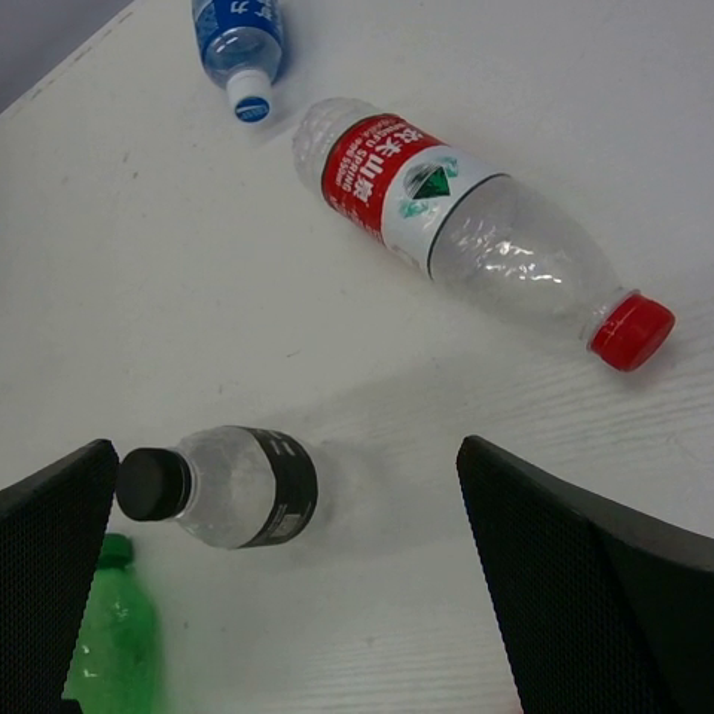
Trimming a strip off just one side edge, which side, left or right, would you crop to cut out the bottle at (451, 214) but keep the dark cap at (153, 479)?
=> right
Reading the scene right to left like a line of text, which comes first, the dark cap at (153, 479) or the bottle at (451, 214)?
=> the bottle
